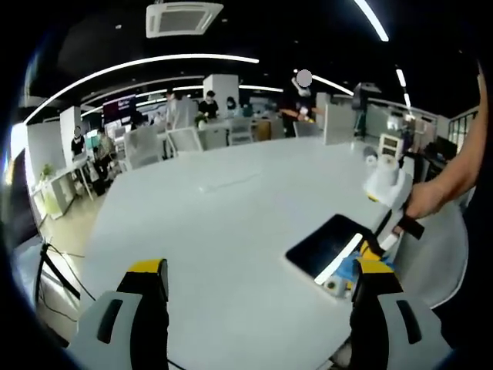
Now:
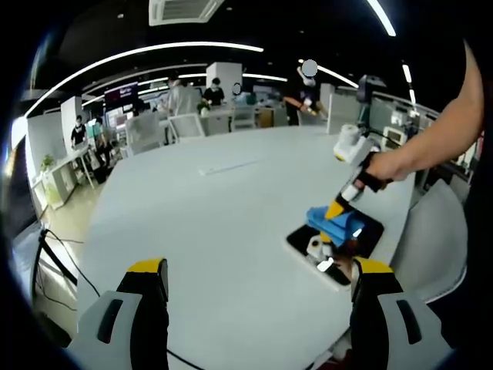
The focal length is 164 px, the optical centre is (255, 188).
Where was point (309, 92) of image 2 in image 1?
[304, 103]
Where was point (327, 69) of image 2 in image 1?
[322, 78]
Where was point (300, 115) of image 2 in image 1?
[297, 127]
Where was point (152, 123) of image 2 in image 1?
[150, 137]
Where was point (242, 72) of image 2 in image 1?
[238, 83]
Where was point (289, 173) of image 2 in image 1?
[287, 188]
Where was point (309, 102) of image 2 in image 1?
[305, 110]
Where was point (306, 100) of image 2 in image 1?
[302, 109]
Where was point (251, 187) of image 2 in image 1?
[250, 203]
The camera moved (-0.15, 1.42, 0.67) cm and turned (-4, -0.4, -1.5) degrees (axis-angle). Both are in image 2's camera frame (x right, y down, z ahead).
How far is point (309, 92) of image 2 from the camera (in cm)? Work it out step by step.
Match in image 1: (304, 103)
Lens distortion: too large to triangulate
Depth by eye ≈ 143.8 cm
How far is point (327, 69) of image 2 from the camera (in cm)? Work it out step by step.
Match in image 1: (322, 78)
Lens distortion: too large to triangulate
Depth by eye ≈ 406.1 cm
